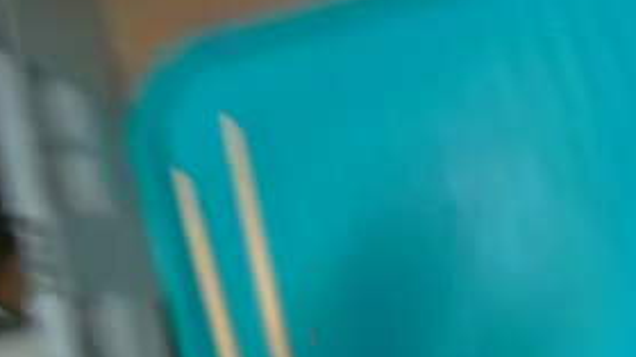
Measured from the camera, the teal tray @ (528,219) is 37.2 cm away.
From the viewpoint of this photo, pixel (60,10) is 37.2 cm away.
Looking through the camera, pixel (364,110) is about 39.3 cm away.
The distance between the lens and pixel (107,142) is 37.7 cm.
The distance from the teal tray @ (528,219) to pixel (60,10) is 24.8 cm.
